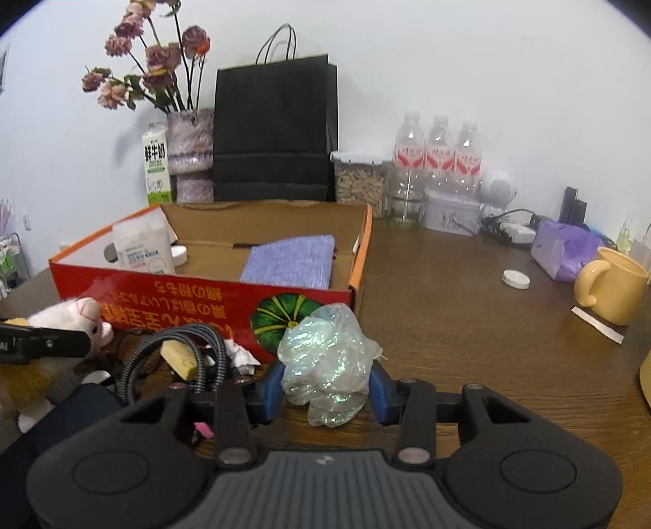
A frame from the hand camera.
The depth of the iridescent plastic wad at column 326, row 359 is 12 centimeters.
The depth of the table at column 469, row 326 is 27 centimeters.
The depth of the plush toy at column 80, row 318 is 16 centimeters.
